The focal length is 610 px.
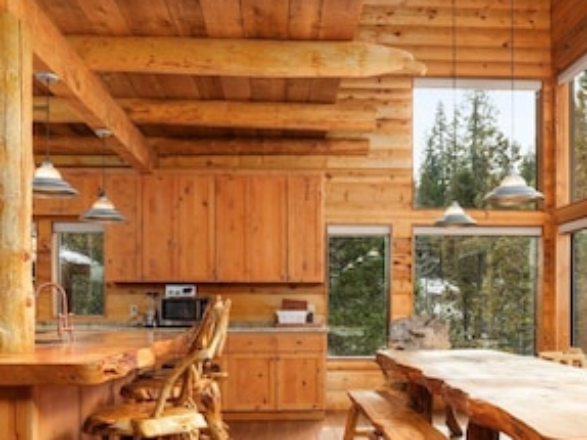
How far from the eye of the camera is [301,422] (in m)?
5.45

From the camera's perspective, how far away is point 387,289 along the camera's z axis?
6529mm

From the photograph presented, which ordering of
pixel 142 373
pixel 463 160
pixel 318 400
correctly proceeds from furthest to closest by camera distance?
1. pixel 463 160
2. pixel 318 400
3. pixel 142 373

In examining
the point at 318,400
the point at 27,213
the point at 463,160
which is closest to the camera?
the point at 27,213

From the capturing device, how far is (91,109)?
4344mm

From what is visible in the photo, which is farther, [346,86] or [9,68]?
[346,86]

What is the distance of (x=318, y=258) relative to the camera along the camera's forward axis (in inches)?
242

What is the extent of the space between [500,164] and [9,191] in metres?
5.28

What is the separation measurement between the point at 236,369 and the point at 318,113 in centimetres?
249

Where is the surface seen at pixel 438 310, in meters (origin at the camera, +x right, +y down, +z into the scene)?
(1.59, 1.00, 6.48)

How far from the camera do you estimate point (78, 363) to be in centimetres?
223

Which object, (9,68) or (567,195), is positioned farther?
(567,195)

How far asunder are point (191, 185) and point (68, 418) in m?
3.81

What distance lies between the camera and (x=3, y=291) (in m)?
2.66

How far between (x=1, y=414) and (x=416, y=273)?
493 cm

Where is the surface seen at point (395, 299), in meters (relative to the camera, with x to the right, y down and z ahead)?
(1.11, 0.88, 6.44)

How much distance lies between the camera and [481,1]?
6752mm

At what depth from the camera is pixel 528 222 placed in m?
6.39

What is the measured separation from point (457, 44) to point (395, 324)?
3.09 metres

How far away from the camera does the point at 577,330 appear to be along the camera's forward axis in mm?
6022

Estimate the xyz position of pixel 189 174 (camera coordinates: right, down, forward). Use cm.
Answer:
(-105, -43, 631)

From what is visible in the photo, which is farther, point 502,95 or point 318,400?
point 502,95

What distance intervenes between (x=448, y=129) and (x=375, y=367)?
272cm
